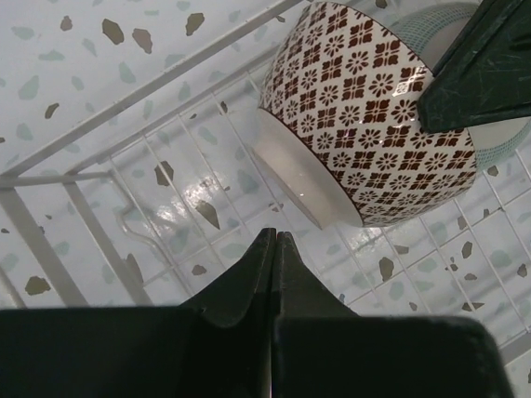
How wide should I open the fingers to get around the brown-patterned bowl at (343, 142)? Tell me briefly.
Around 96 mm, I'd say.

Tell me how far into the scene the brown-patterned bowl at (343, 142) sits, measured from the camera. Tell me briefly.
Roughly 136 mm.

